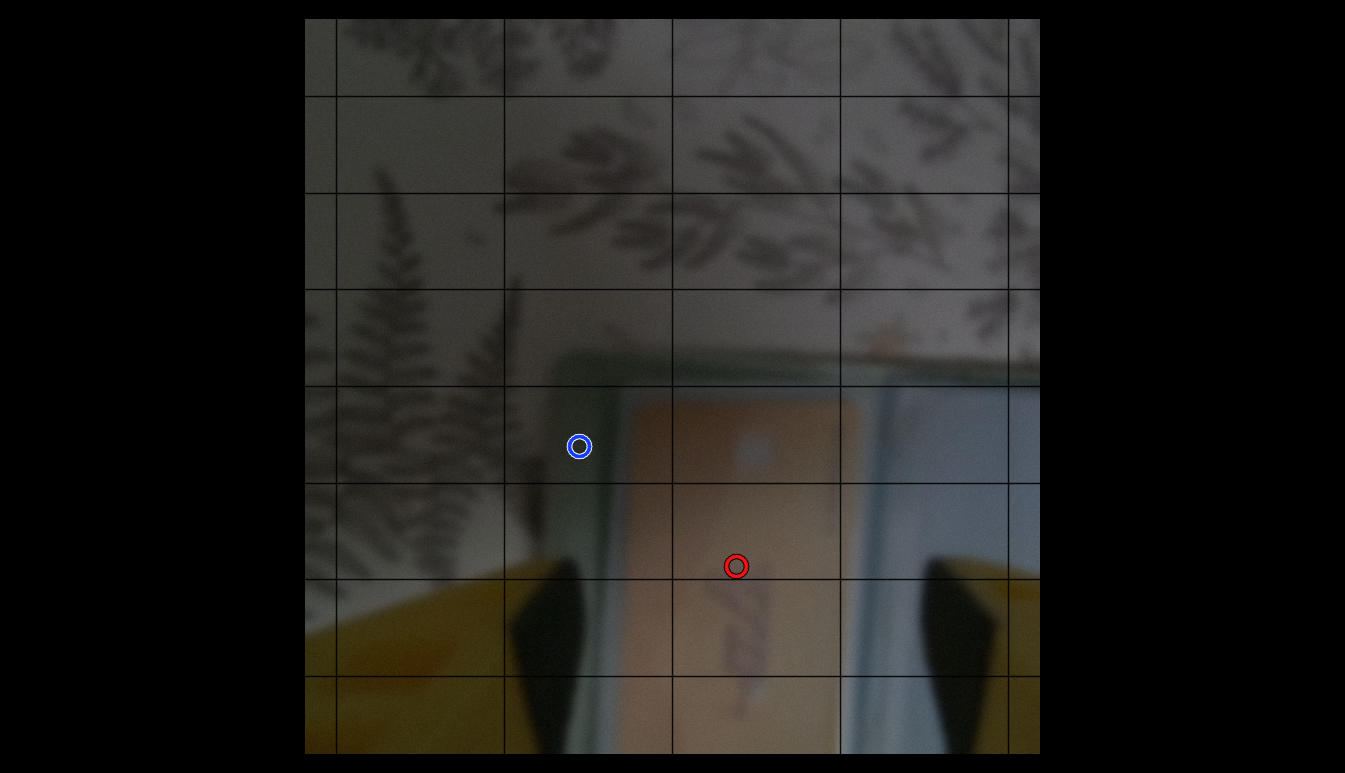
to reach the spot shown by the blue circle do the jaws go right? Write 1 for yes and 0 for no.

0

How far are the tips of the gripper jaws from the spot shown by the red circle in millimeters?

50 mm

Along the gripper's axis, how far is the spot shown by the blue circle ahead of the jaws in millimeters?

36 mm

